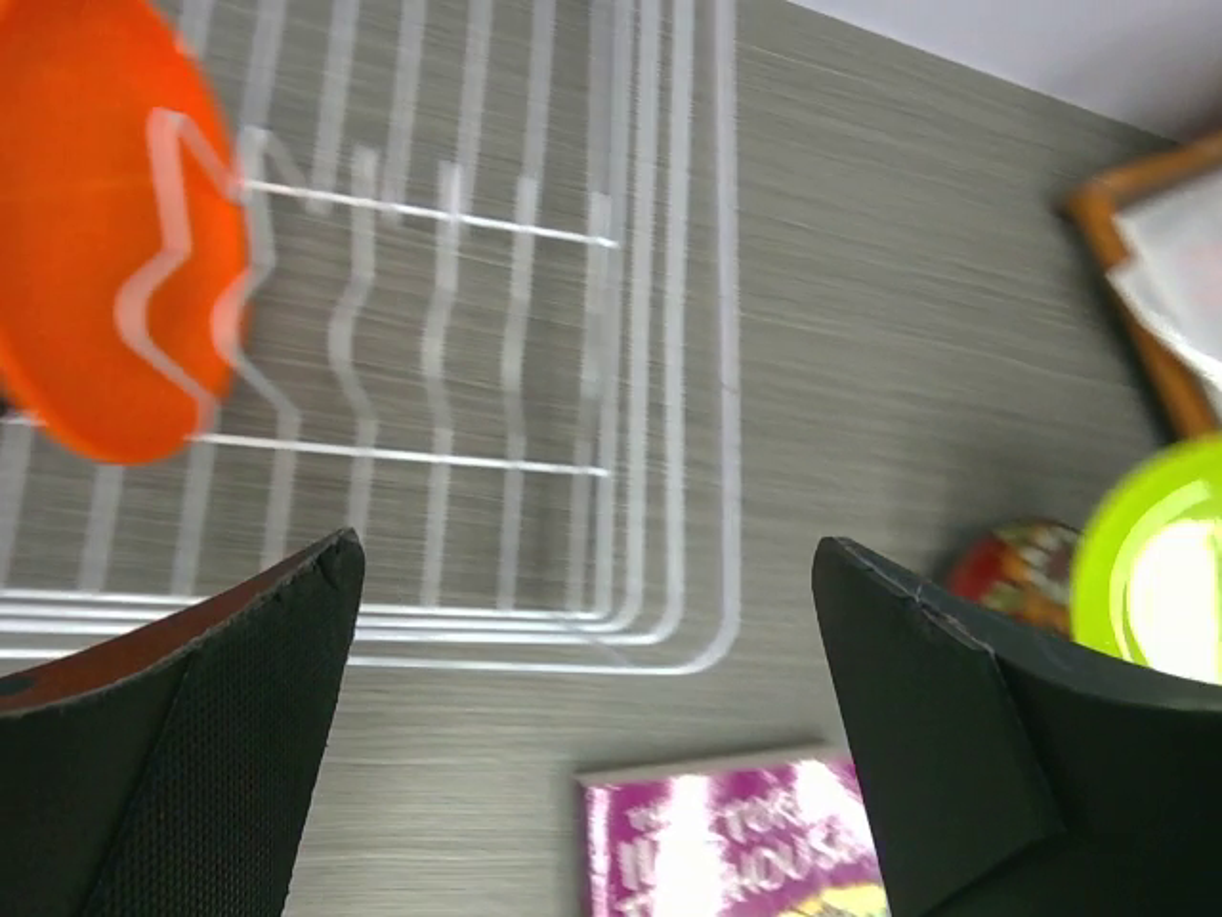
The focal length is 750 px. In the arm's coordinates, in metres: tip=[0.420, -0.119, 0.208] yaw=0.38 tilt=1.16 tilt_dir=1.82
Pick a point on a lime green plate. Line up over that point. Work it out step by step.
Lime green plate: at (1148, 564)
Where the gripper would land: (476, 612)
Gap right in the picture ≈ 0.266 m
Gap up in the picture ≈ 0.017 m
Picture right, in the arm's axes = (cos(yaw), sin(yaw)) = (cos(0.38), sin(0.38)) = (0.929, 0.371)
Picture up, in the arm's axes = (-sin(yaw), cos(yaw)) = (-0.371, 0.929)
Move = gap right × picture right + gap up × picture up = 0.266 × (0.929, 0.371) + 0.017 × (-0.371, 0.929) = (0.241, 0.114) m
New position = tip + move = (0.420, -0.119) + (0.241, 0.114) = (0.661, -0.005) m
Length of the move = √(0.241² + 0.114²) = 0.267 m
Already lined up (within 0.02 m)? 0.267 ≥ 0.02, so no
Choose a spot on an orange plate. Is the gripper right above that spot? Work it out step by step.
Orange plate: at (86, 67)
Where the gripper would land: (476, 612)
Gap right in the picture ≈ -0.142 m
Gap up in the picture ≈ 0.160 m
Picture right, in the arm's axes = (cos(yaw), sin(yaw)) = (cos(0.38), sin(0.38)) = (0.929, 0.371)
Picture up, in the arm's axes = (-sin(yaw), cos(yaw)) = (-0.371, 0.929)
Move = gap right × picture right + gap up × picture up = -0.142 × (0.929, 0.371) + 0.160 × (-0.371, 0.929) = (-0.191, 0.096) m
New position = tip + move = (0.420, -0.119) + (-0.191, 0.096) = (0.229, -0.023) m
Length of the move = √((-0.191)² + 0.096²) = 0.214 m
Lined up (within 0.02 m)? 0.214 ≥ 0.02, so no
